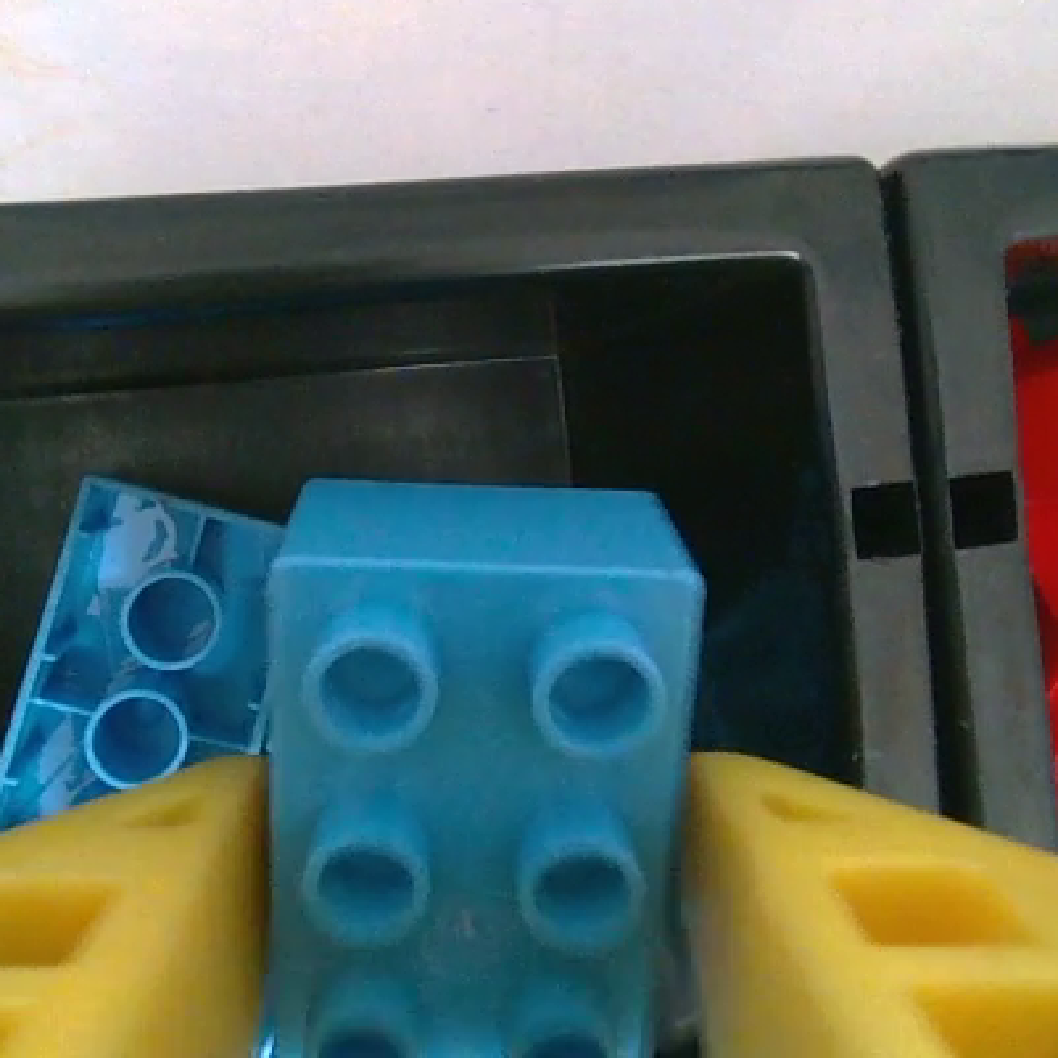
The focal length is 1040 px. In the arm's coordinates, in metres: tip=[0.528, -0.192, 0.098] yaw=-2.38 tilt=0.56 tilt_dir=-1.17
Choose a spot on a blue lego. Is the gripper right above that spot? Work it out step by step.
Blue lego: at (484, 692)
Where the gripper would land: (477, 809)
Offset right in the picture ≈ -0.002 m
Offset up in the picture ≈ 0.013 m
Picture right, in the arm's axes = (cos(yaw), sin(yaw)) = (cos(-2.38), sin(-2.38)) = (-0.724, -0.690)
Picture up, in the arm's axes = (-sin(yaw), cos(yaw)) = (0.690, -0.724)
Move = offset right · picture right + offset up · picture up = -0.002 · (-0.724, -0.690) + 0.013 · (0.690, -0.724) = (0.010, -0.008) m
New position = tip + move = (0.528, -0.192) + (0.010, -0.008) = (0.538, -0.200) m
Length of the move = √(0.010² + (-0.008)²) = 0.013 m
Lined up (within 0.02 m)? 0.013 < 0.02, so yes
